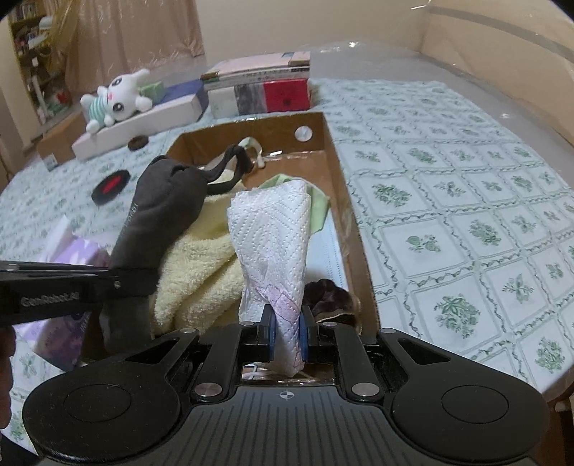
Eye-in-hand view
Query: How far away does the cap near (158, 212) sit from the point where this was shot (millimeters)? Just the number.
Result: 155
Query: Which one's further back, the folded white paper towel near (274, 247) or the yellow towel near (201, 265)?
Result: yellow towel
Query: How far is it from the cap near (158, 212) over to the dark scrunchie near (328, 294) (millimeters)? Just the number.
Result: 130
Query: Tell me the distance between the camera and the dark scrunchie near (328, 294). (Unit: millimeters) Just the number.
Result: 192
Query: How far are the yellow towel near (201, 265) and the spot at pixel (376, 27) from each other (millimeters)? Just the number.
Result: 1570
Query: Looking at this photo, what's the depth of the spot at pixel (472, 343) (millimeters)? Just the number.
Result: 189
Query: Depth of the spot at pixel (156, 310) from the viewer (millimeters)? Just the number.
Result: 162
